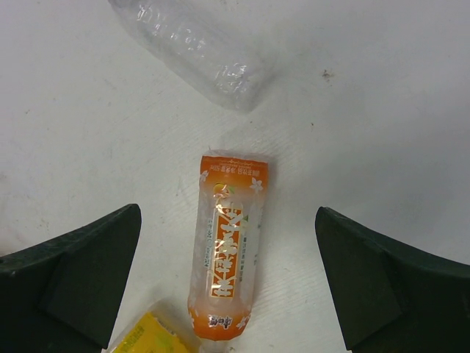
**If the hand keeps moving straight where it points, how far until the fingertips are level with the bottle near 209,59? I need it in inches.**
8.8 inches

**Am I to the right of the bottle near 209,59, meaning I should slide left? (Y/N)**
Y

